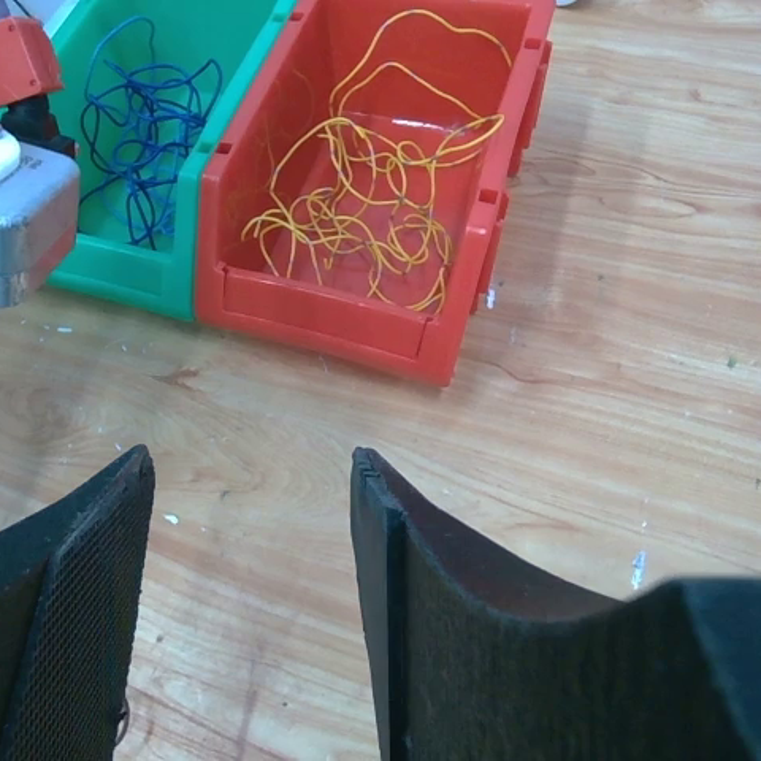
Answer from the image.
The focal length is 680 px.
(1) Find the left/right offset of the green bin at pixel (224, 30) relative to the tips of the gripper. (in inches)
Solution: left 1.1
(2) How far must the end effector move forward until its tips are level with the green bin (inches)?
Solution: 12.2
